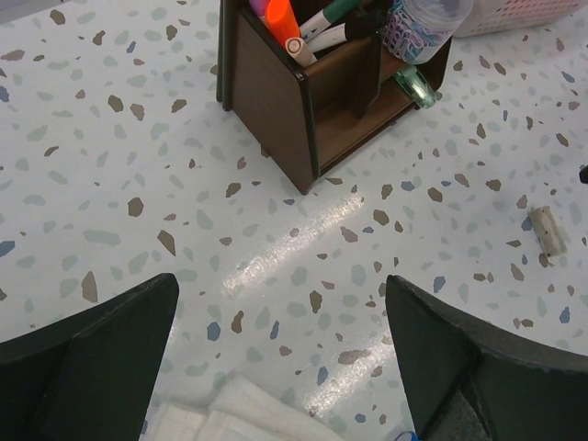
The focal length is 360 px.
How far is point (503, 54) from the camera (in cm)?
46.9
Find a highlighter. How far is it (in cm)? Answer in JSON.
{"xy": [280, 18], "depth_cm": 23.9}
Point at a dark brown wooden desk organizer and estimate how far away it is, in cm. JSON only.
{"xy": [310, 115], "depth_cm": 26.4}
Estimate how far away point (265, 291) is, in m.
0.330
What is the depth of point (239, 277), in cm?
33.0
